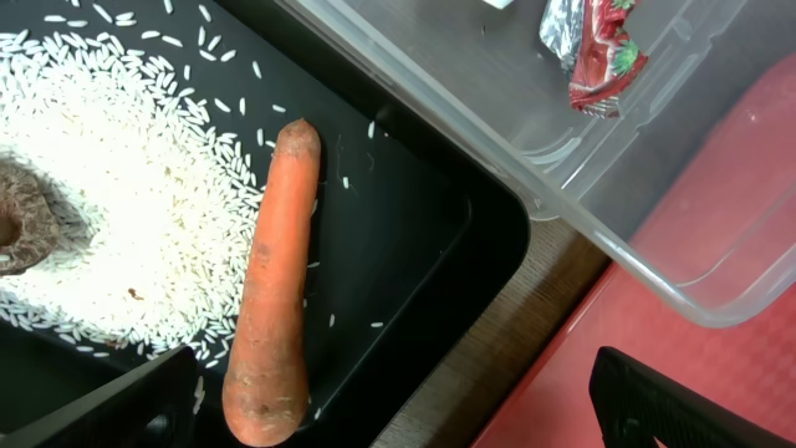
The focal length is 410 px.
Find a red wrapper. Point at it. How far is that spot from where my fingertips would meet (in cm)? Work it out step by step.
Where the fingertips would meet: pixel (395, 367), depth ≈ 9.5 cm
Red wrapper: pixel (612, 61), depth ≈ 16.3 cm
Ahead = object depth - fingertip depth = 16.3 - 9.5 = 6.8 cm
Right of the fingertips ≈ 8.8 cm
Down from the fingertips ≈ -10.0 cm
Total distance = √(ahead² + right² + down²) = √(6.8² + 8.8² + (-10.0)²) = 15.0 cm
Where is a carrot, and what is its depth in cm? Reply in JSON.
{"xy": [266, 391], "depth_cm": 17.1}
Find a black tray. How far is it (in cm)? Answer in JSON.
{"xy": [421, 235], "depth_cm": 20.1}
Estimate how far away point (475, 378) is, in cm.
24.2
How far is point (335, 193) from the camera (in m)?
0.18
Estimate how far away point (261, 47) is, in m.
0.16
